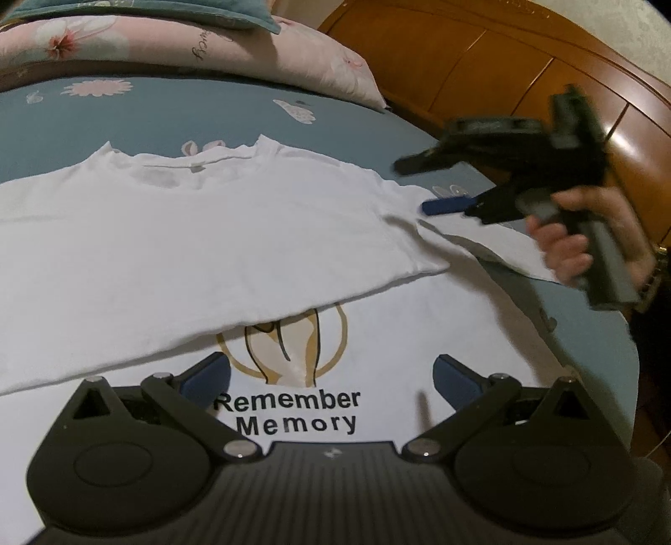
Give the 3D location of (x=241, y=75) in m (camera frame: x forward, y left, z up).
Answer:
(0.645, 0.235, 0.532)

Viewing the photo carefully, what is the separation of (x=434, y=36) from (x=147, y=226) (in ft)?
3.642

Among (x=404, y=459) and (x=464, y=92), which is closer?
(x=404, y=459)

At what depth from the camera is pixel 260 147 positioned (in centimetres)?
31.1

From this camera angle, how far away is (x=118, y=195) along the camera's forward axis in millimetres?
192

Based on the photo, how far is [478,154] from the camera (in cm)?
20.6

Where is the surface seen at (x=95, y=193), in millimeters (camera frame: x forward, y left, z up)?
(183, 184, 70)

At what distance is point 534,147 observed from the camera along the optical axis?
0.602ft

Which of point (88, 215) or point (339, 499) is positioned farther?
point (88, 215)

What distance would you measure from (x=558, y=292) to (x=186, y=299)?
1.528 ft

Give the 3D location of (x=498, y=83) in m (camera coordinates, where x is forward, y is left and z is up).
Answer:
(0.663, -0.471, 0.571)

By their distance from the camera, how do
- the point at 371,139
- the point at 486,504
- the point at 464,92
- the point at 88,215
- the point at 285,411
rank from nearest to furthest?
the point at 486,504 → the point at 285,411 → the point at 88,215 → the point at 371,139 → the point at 464,92

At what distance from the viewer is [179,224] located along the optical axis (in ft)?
0.638

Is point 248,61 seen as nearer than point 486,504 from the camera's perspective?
No

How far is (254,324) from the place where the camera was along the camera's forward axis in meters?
0.162

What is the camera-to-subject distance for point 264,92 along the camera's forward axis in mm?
565

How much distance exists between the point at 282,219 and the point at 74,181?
0.187 metres

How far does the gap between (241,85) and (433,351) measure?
660 mm

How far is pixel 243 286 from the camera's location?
0.576 feet

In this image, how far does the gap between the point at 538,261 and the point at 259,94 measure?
0.599 metres

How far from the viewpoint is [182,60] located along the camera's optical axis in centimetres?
48.3

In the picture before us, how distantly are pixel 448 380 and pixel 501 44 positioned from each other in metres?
1.023

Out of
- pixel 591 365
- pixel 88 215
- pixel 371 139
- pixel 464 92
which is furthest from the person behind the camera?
pixel 464 92
